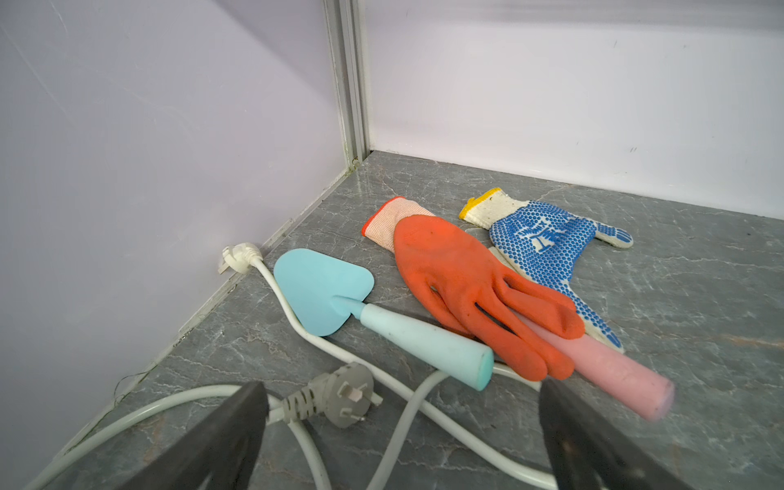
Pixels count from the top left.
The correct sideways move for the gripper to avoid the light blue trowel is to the right.
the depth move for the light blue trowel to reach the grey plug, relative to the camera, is closer
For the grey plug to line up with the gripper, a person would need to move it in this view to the right.
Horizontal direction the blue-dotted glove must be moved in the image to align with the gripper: left.
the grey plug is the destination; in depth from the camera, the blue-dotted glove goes closer
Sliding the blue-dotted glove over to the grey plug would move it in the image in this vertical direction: down.
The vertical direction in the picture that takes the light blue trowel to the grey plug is down.
